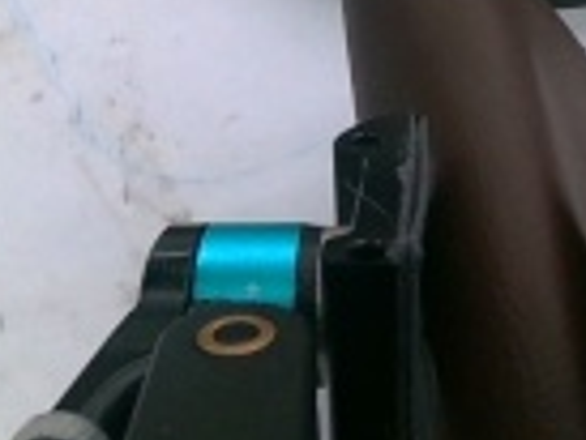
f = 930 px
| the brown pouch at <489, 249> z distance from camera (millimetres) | 100 |
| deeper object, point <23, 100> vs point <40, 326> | point <23, 100> |
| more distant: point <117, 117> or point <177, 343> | point <117, 117> |
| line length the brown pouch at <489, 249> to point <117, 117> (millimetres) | 148 |
